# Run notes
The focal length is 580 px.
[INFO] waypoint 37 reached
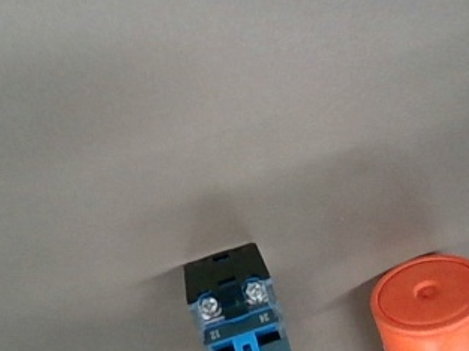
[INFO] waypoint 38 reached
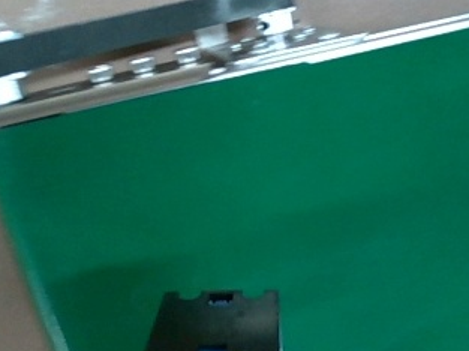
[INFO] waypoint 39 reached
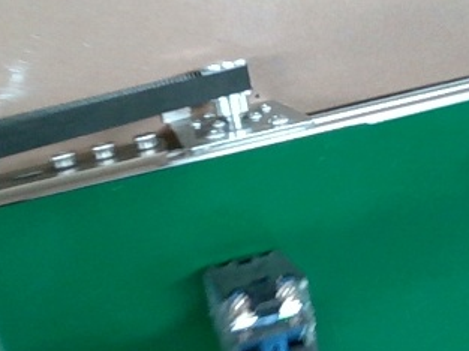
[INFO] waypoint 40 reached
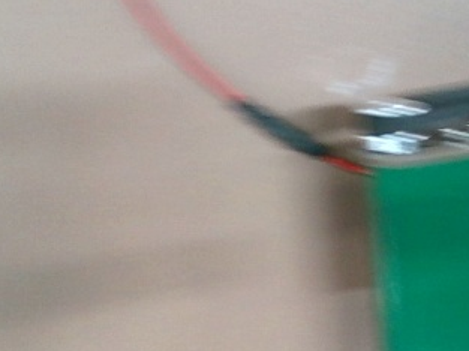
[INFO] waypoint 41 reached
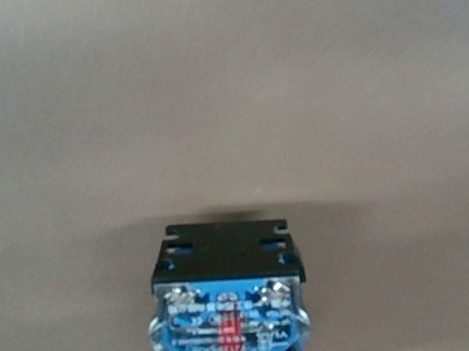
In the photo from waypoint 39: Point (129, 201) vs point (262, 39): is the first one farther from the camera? no
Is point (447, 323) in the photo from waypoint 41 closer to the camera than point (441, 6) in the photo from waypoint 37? yes
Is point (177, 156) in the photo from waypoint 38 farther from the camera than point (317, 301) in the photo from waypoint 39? no
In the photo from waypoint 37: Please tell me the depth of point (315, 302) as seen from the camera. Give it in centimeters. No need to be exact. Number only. 24
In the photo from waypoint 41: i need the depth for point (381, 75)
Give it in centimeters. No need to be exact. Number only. 15
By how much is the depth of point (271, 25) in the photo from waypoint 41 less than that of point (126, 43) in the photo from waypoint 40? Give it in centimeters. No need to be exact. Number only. 16
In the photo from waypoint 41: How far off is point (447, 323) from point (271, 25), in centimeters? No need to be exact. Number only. 11
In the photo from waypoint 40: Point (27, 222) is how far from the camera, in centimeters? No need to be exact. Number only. 33
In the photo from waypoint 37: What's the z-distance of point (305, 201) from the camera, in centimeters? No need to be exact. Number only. 22
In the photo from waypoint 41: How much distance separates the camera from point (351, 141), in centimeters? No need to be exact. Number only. 15
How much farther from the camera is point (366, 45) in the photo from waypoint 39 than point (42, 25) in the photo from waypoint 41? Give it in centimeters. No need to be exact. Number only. 14
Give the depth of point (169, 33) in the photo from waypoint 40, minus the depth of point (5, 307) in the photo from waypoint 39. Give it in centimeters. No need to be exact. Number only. 10
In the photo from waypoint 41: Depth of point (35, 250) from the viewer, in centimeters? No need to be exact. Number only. 16
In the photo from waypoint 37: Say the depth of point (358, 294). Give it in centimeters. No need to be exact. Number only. 24
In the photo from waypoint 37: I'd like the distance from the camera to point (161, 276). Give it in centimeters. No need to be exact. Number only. 22
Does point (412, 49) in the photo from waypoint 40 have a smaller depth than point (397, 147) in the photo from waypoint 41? no
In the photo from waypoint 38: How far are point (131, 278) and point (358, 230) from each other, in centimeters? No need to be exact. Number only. 8
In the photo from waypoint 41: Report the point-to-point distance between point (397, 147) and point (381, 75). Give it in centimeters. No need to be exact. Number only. 2
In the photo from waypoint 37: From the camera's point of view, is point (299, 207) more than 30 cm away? no
